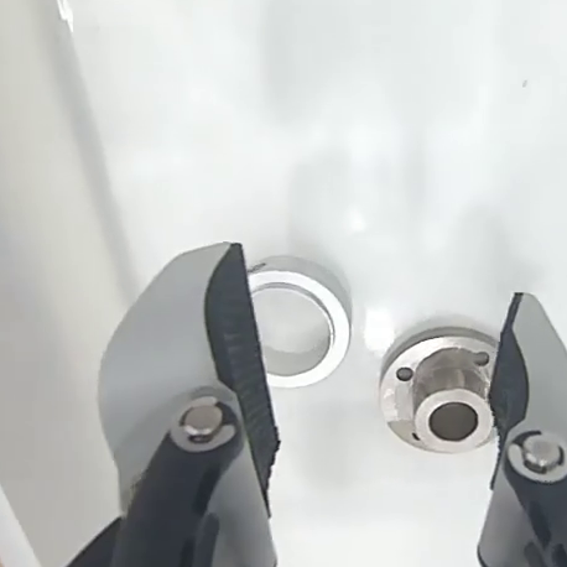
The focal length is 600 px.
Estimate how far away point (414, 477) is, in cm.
26.4
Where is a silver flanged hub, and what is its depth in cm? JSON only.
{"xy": [437, 376], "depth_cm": 22.4}
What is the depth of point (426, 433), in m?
0.225
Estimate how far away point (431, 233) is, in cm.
21.5
